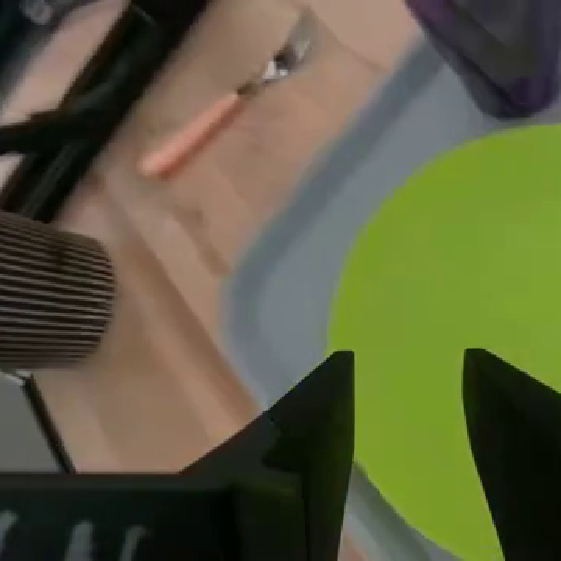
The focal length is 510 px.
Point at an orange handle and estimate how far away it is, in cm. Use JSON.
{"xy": [162, 162], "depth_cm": 43.5}
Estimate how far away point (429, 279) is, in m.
0.314
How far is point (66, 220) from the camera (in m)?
0.497
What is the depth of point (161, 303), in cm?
42.2
